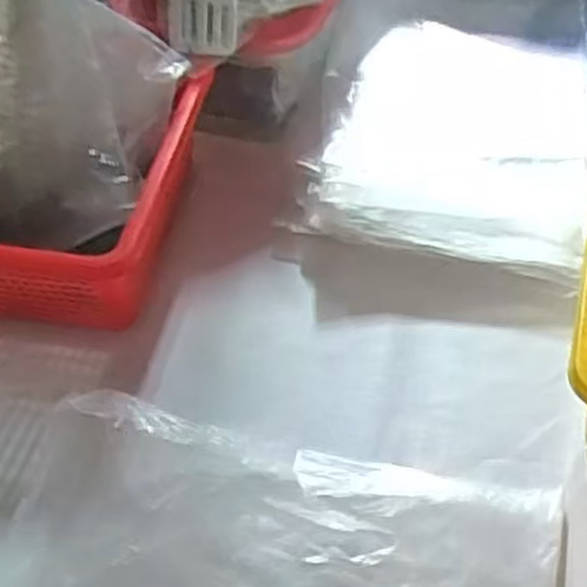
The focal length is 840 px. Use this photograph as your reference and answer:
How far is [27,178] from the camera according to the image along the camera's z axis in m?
0.570

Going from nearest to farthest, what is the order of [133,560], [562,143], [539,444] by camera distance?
[133,560] < [539,444] < [562,143]

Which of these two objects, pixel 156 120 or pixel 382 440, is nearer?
pixel 382 440

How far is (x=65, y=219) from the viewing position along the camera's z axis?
1.932 ft

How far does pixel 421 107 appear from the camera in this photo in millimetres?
647

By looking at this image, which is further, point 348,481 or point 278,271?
point 278,271

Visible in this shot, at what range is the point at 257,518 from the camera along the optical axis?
0.451 m

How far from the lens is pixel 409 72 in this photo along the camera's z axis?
2.208 feet

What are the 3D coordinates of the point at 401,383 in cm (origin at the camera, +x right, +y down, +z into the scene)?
(6.7, 5.6, 51.2)

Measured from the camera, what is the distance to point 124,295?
503mm

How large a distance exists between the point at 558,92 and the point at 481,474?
0.341m

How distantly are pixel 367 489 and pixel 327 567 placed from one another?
0.154 feet

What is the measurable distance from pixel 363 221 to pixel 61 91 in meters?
0.203

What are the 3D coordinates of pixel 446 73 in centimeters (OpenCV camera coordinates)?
(12.2, -17.4, 67.3)

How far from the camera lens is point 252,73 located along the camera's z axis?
2.051 ft

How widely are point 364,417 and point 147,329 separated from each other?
0.535 feet

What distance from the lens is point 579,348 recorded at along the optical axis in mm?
413

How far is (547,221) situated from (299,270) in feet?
0.561

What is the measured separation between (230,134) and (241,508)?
31.8 centimetres

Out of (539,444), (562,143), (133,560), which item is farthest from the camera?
(562,143)

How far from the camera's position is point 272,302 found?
1.826ft

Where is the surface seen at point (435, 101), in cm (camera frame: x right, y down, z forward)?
(11.0, -14.7, 65.2)

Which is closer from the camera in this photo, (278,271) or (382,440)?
(382,440)
